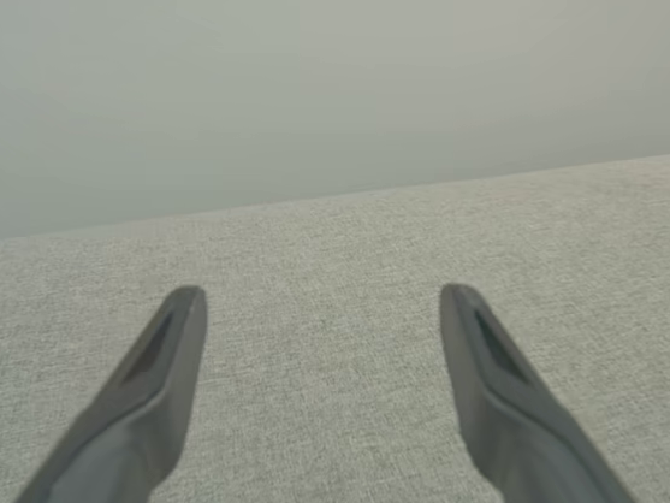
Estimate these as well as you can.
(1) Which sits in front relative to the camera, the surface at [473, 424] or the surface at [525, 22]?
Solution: The surface at [473, 424], by the look of it.
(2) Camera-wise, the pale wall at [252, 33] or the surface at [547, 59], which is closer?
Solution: Should be the pale wall at [252, 33].
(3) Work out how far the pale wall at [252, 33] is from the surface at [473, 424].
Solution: Looks like 50.2 centimeters.
